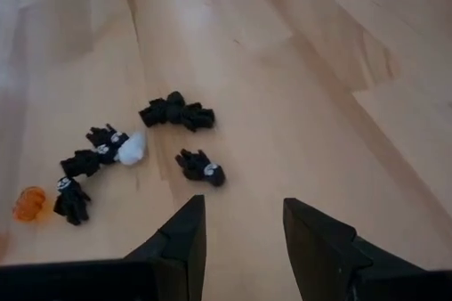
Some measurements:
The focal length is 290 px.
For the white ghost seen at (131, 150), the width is 1.5 centimeters.
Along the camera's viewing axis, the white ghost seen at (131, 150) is 19.2 centimeters out.
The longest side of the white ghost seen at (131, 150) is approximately 2.3 centimeters.
